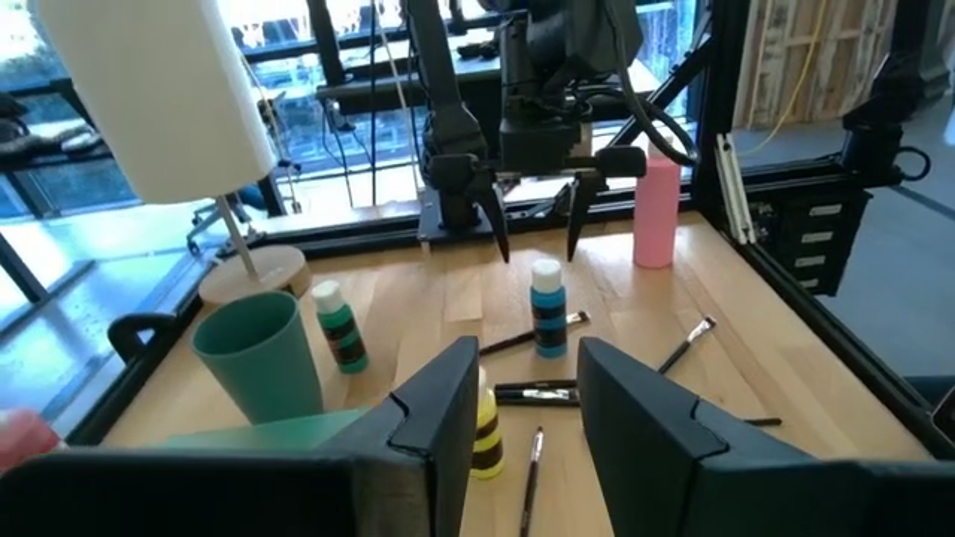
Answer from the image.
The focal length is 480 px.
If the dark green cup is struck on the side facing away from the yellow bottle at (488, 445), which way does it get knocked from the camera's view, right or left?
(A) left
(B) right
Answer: B
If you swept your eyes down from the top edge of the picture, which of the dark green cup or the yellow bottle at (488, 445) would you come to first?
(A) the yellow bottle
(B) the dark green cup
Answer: B
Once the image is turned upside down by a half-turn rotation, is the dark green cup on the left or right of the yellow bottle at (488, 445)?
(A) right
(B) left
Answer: A
